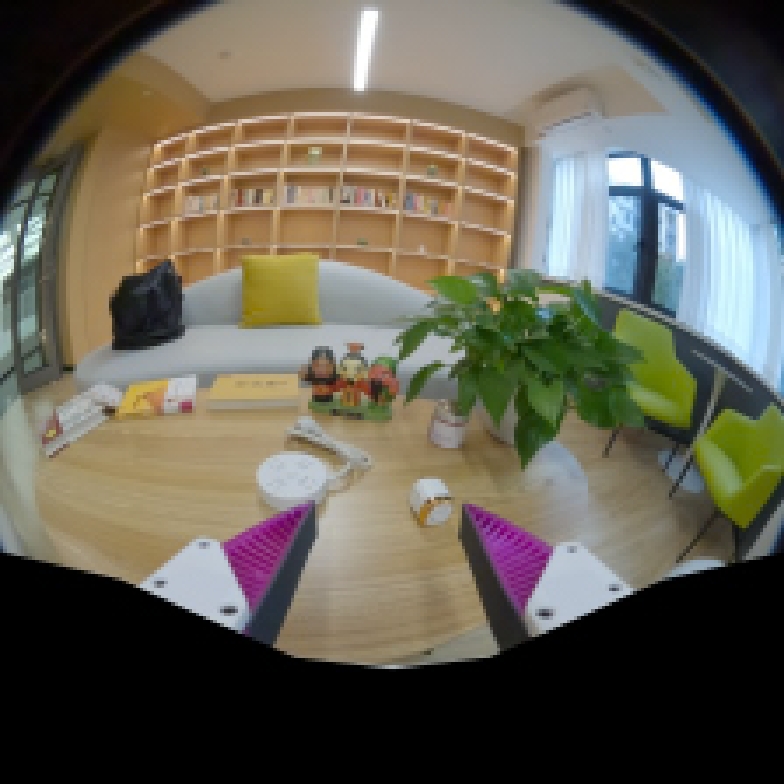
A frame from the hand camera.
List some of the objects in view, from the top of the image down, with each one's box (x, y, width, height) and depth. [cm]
1. yellow pillow: [242, 256, 80, 73]; 132.8 cm
2. light gray sofa: [74, 259, 381, 140]; 152.7 cm
3. green potted plant: [396, 270, 248, 199]; 41.1 cm
4. colorful cartoon figurine: [336, 343, 32, 63]; 59.3 cm
5. colorful cartoon figurine: [298, 346, 38, 56]; 59.9 cm
6. colorful cartoon figurine: [368, 357, 31, 49]; 59.3 cm
7. yellow and white book: [116, 374, 80, 46]; 53.6 cm
8. glass jar: [427, 399, 42, 49]; 53.5 cm
9. round white power strip: [256, 452, 73, 59]; 39.1 cm
10. small white jar: [410, 480, 42, 45]; 36.5 cm

